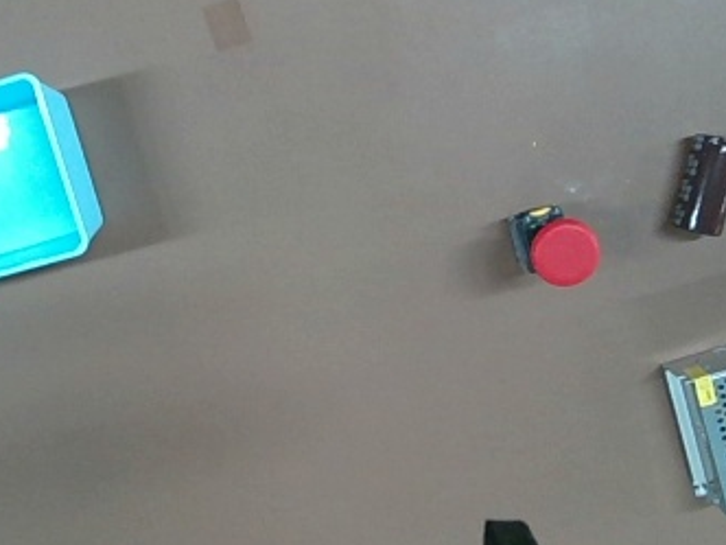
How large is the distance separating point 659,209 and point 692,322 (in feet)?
0.262

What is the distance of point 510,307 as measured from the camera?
0.571 metres

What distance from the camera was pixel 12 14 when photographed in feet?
1.695

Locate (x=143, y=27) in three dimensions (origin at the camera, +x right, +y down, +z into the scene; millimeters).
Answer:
(-140, -156, 523)

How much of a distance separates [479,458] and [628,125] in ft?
0.789

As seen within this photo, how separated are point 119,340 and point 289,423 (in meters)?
0.128

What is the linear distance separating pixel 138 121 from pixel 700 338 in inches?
15.59

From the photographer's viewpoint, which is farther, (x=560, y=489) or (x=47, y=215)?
(x=560, y=489)

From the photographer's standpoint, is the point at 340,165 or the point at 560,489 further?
the point at 560,489

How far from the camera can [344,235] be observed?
556 mm

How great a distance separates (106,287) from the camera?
0.552 meters

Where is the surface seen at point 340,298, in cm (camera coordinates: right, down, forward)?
(-1.6, 1.7, 56.3)

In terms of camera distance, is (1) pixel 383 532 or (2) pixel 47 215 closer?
(2) pixel 47 215

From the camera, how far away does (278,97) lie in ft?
1.761

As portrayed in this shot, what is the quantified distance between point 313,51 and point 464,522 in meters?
0.332

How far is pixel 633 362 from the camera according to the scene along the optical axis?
1.913ft

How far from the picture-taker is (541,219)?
20.55 inches

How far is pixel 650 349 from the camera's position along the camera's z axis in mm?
582

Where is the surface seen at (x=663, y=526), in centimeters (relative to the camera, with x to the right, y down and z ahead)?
(20.3, 17.2, 60.5)

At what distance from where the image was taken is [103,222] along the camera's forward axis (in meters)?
0.544

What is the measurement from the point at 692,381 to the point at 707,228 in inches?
3.80
